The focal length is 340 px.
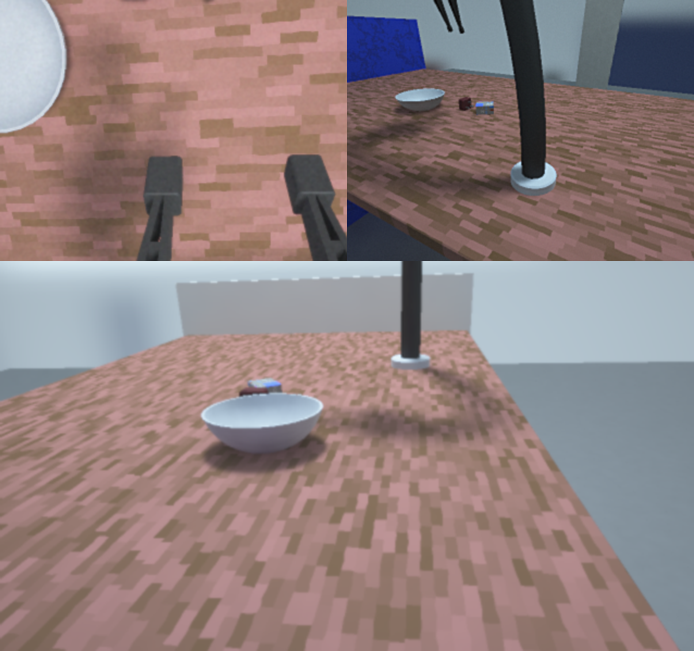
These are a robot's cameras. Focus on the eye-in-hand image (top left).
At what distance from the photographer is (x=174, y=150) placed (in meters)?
0.39

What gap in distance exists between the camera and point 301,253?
415 millimetres

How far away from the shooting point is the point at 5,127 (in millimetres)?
358

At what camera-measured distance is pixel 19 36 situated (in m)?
0.37

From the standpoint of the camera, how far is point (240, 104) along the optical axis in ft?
1.20

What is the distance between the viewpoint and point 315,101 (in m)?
0.35

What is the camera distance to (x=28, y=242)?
0.47m

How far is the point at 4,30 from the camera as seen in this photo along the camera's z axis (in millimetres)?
372
